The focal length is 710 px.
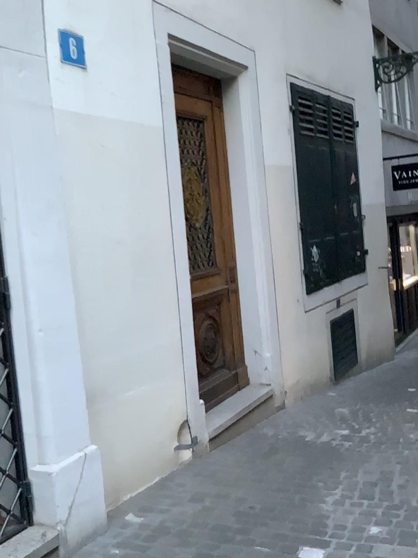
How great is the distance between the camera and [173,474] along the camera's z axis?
14.1ft

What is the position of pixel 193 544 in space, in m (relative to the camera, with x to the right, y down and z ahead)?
(-0.07, 1.21, 3.29)

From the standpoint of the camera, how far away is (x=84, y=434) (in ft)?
11.5

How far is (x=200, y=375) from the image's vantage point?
488 cm

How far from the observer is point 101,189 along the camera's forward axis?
372 cm

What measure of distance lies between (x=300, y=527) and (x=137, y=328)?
139cm

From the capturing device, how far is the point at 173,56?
465cm

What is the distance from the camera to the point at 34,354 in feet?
10.6

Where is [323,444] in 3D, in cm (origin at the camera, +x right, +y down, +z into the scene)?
(76, 110, 471)

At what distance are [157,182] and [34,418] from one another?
167cm

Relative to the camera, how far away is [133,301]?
4.01 meters

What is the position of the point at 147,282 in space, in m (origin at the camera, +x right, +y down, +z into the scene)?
(-0.36, 0.02, 4.17)

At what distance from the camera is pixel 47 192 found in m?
3.33

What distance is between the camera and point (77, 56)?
3.55 metres
